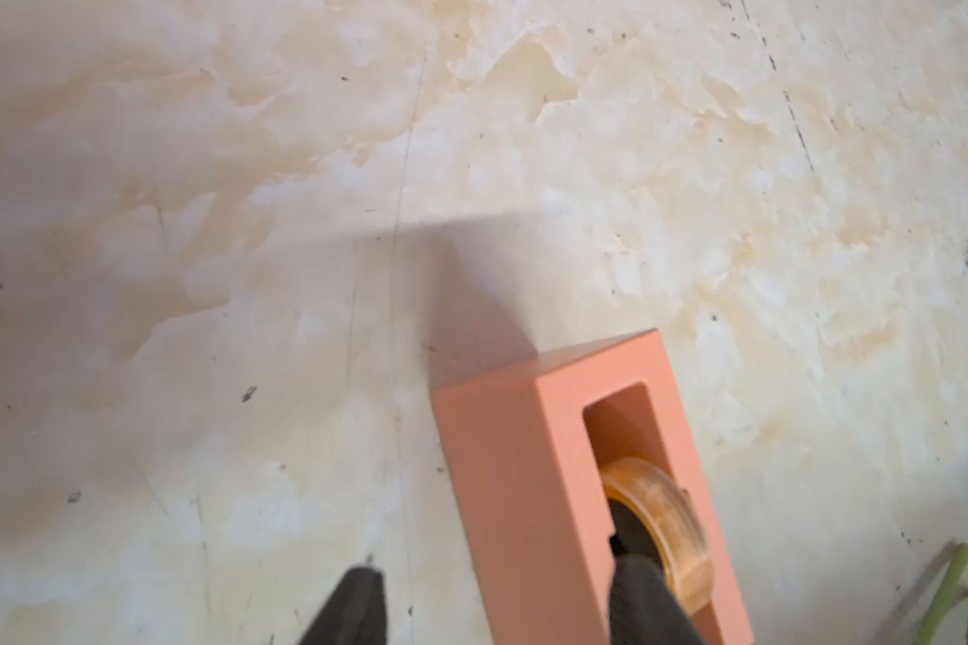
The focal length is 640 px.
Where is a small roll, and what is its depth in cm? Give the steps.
Pixel: (657, 519)
Opposite edges: (624, 552), (698, 517)
Apparent size = sqrt((698 - 624)**2 + (552 - 517)**2) = 82 px
Actual size ~ 1.9 cm
Distance from the camera = focal length * actual size / apparent size = 640 * 1.9 / 82 = 14.8 cm
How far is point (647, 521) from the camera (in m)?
0.144
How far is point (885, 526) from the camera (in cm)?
28.8
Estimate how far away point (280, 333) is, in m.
0.173
